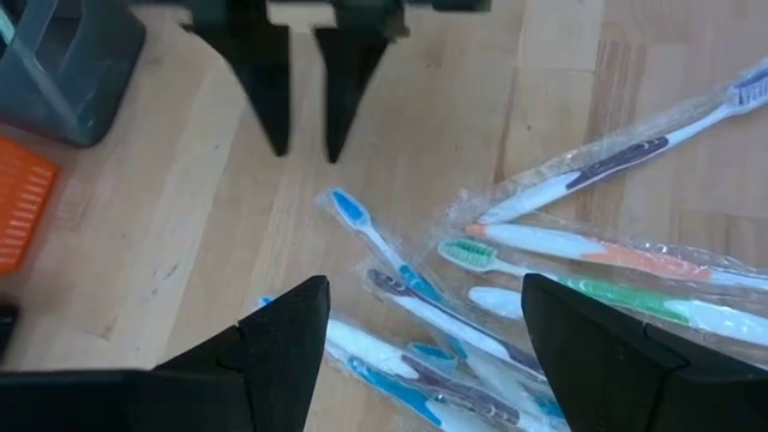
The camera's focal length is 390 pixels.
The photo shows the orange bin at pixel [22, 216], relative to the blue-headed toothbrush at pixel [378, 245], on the left.
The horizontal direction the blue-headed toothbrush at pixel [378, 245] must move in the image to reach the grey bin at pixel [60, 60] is left.
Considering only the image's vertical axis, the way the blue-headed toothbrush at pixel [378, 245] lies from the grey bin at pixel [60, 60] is down.
